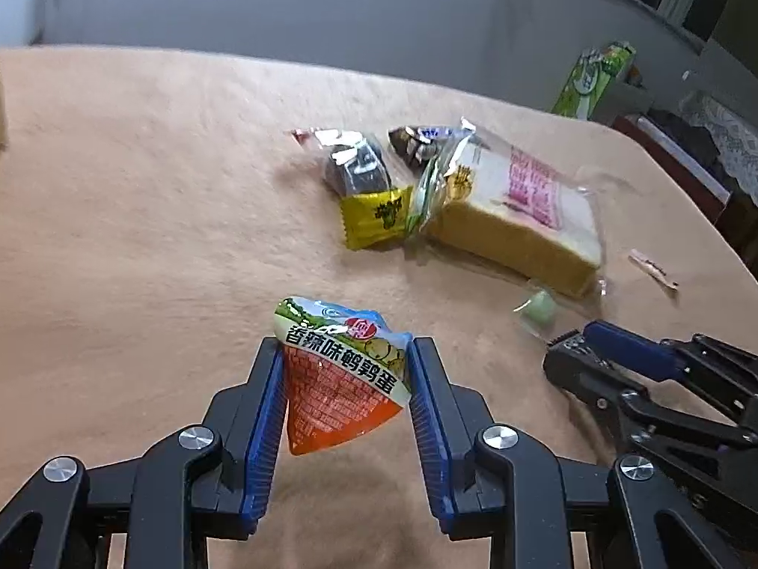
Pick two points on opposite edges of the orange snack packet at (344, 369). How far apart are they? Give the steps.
True size ≈ 3.4 cm
Edge pixels: (337, 305), (353, 439)
Size in the image = sqrt((353 - 337)^2 + (439 - 305)^2) = 135 px
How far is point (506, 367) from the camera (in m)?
0.201
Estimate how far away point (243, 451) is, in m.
0.074
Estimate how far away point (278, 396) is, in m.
0.097
